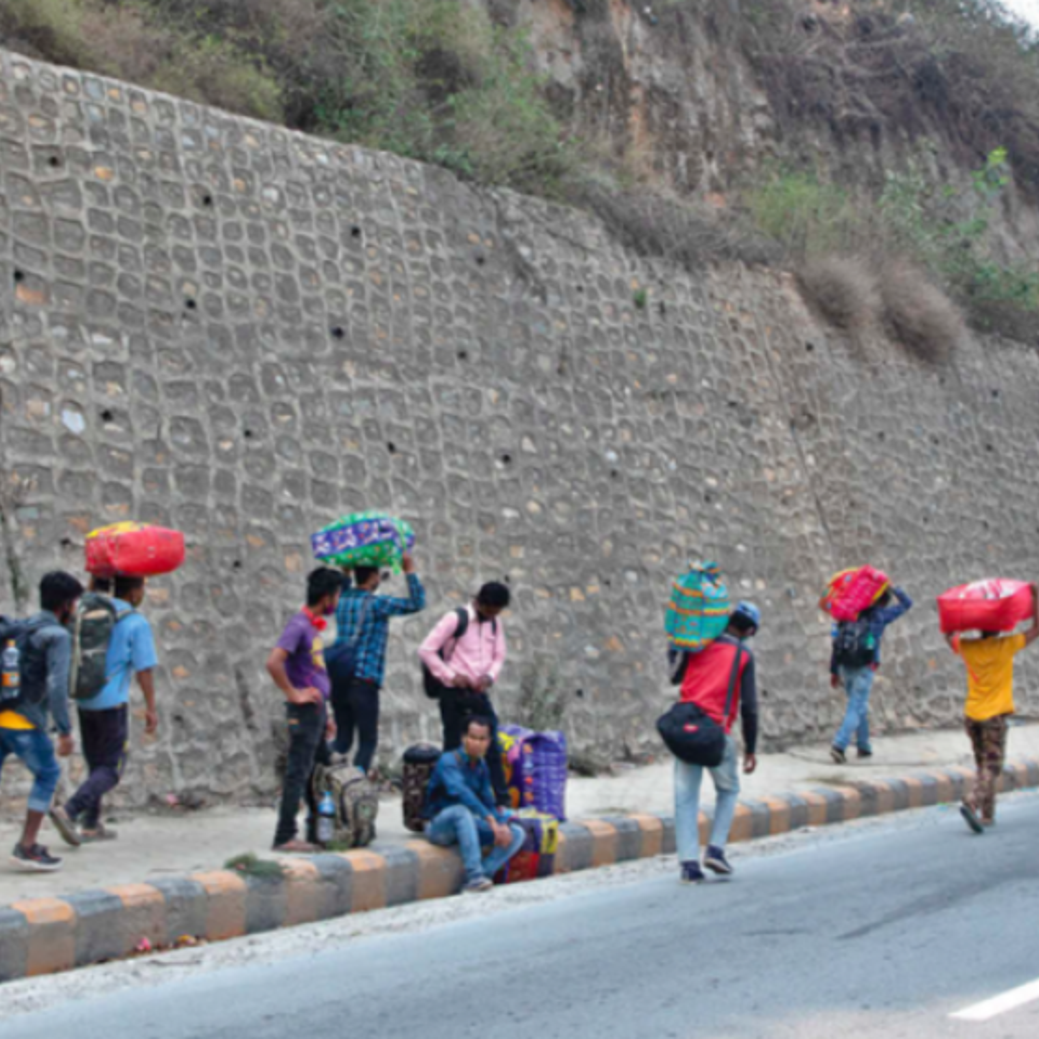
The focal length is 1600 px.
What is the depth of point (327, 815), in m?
9.156
